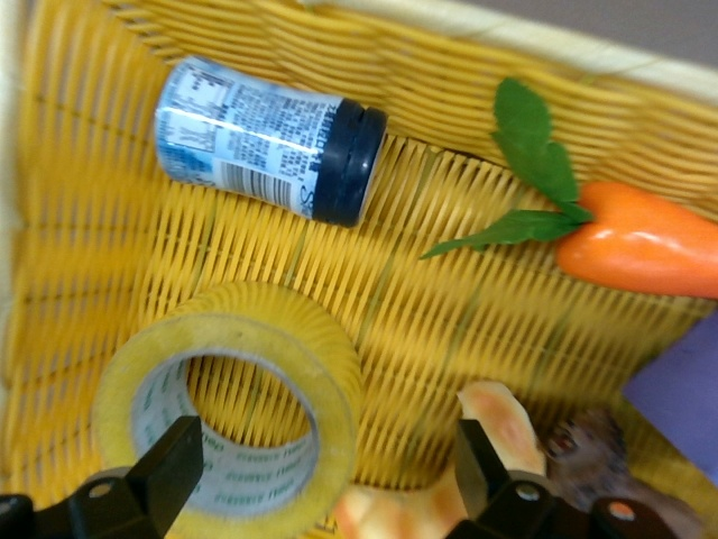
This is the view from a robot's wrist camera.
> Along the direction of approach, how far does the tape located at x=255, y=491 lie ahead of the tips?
4 cm
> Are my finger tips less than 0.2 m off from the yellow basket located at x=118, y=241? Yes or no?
Yes
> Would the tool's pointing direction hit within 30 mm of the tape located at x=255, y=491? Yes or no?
No
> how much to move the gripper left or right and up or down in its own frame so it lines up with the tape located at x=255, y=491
Left by 4 cm, then down by 5 cm
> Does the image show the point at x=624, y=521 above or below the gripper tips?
Below
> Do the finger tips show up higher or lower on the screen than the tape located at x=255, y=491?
Higher
